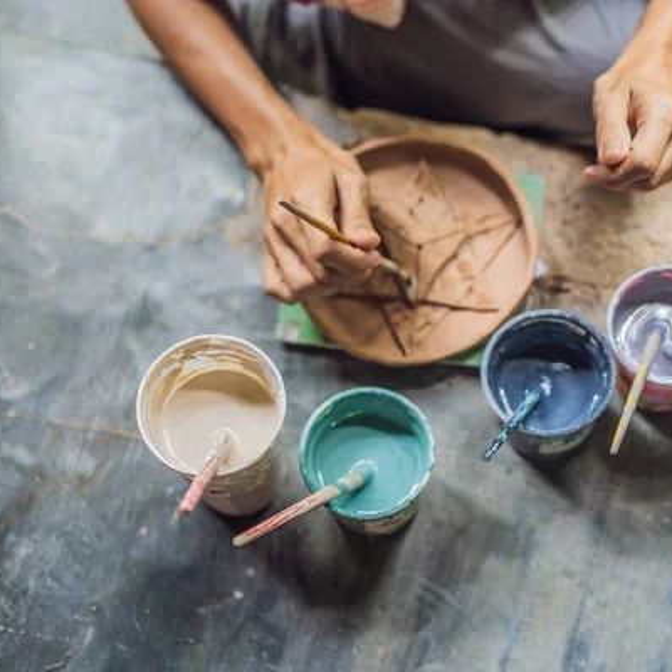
Estimate the real-world distance between the point at 454,220 and the paint container near 183,370. (Unit: centimetres)
=> roughly 23.6 centimetres
What's the depth of the blue paint cup near 553,372 in this frame in centimetres?
=> roughly 96.4 centimetres
Camera-to-green mat range in centimetres?
=> roughly 101.0 centimetres
What's the distance from my viewpoint to the clay bowl in centimetres?
=> roughly 103.9 centimetres
is the camera less than 200 centimetres away from the point at 168,498
=> yes
Estimate the camera's range to the paint container near 183,370. (Unit: centimetres)
=> roughly 92.9 centimetres
At what distance from the camera does the point at 609,217 appear in centimetres?
=> roughly 105.0 centimetres
Compute the depth of the point at 454,220 in camera coordinates. (Unit: centimetres)
=> roughly 102.8 centimetres
